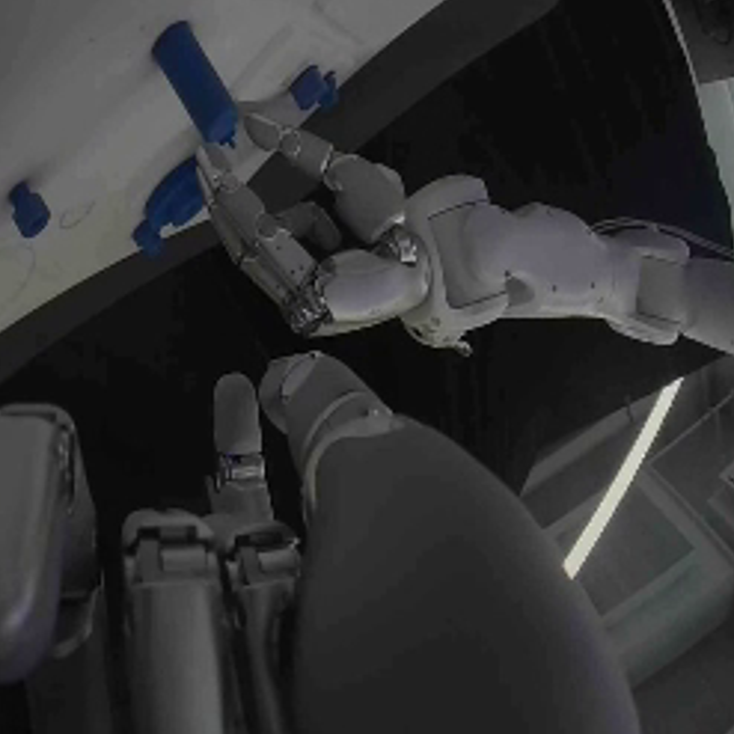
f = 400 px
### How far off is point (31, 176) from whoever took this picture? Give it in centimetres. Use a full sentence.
Point (31, 176) is at a depth of 11.3 cm.

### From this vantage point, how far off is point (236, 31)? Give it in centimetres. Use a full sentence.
The z-distance from the camera to point (236, 31) is 16.9 cm.

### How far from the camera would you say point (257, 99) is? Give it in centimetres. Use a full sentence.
The distance between the lens and point (257, 99) is 24.9 cm.

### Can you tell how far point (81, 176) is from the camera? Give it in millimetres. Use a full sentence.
Relative to the camera, point (81, 176) sits at a depth of 148 mm.

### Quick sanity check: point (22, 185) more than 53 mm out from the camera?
yes

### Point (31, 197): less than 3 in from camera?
no

